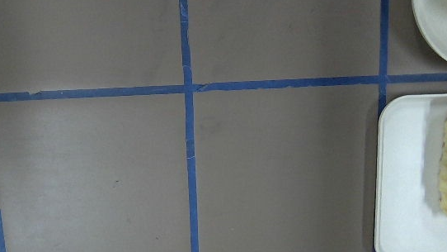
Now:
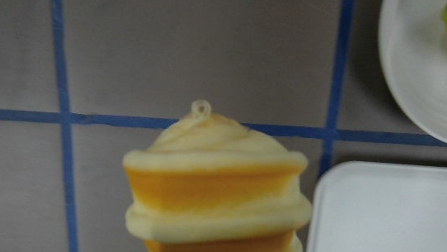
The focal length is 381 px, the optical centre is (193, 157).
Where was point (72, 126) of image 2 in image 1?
[193, 93]
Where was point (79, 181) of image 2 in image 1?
[199, 137]
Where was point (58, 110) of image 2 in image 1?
[182, 83]
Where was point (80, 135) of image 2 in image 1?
[199, 100]
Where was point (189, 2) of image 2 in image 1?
out of view
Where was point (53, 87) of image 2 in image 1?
[179, 66]
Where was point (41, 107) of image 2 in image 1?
[170, 82]
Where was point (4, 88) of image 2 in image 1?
[142, 70]
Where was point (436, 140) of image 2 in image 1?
out of view
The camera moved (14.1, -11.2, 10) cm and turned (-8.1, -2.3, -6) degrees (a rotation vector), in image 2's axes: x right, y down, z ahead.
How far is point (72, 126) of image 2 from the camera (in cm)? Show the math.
In image 1: (193, 93)
Lens distortion: small
Without the rotation = (193, 93) rotated by (8.1, 2.3, 6) degrees = (218, 37)
Shift in x = 218 - 72 = 146 px
Pixels from centre = 218 - 193 = 25 px
Depth = (focal length × move right - pixels from centre × move ahead) / shift = (381 × 14.1 - 25 × 10) / 146 = (5372.1 - 250) / 146 = 5122.1 / 146 = 35.1 cm
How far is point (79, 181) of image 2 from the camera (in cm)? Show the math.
In image 1: (199, 137)
Lens distortion: small
Without the rotation = (199, 137) rotated by (8.1, 2.3, 6) degrees = (220, 84)
Shift in x = 220 - 79 = 141 px
Pixels from centre = 220 - 193 = 27 px
Depth = (focal length × move right - pixels from centre × move ahead) / shift = (381 × 14.1 - 27 × 10) / 141 = (5372.1 - 270) / 141 = 5102.1 / 141 = 36.2 cm
